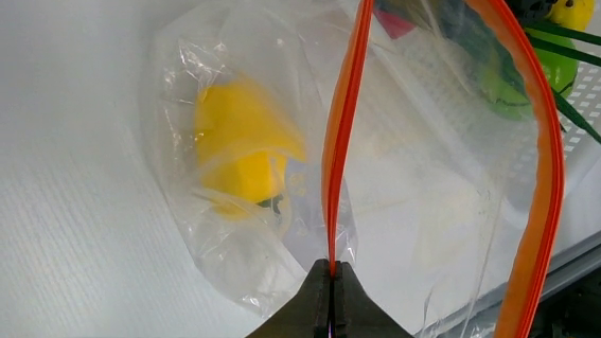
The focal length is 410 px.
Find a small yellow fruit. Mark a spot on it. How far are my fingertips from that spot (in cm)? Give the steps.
Where the fingertips would meet: pixel (335, 271), depth ≈ 14.9 cm
Small yellow fruit: pixel (248, 137), depth ≈ 30.9 cm
Ahead = object depth − fingertip depth = 30.9 − 14.9 = 16.0 cm
Right of the fingertips ≈ -6.7 cm
Down from the fingertips ≈ -8.0 cm
Total distance = √(ahead² + right² + down²) = √(16.0² + (-6.7)² + (-8.0)²) = 19.1 cm
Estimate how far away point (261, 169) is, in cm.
31.1
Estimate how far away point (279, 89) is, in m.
0.324
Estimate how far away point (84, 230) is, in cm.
28.6
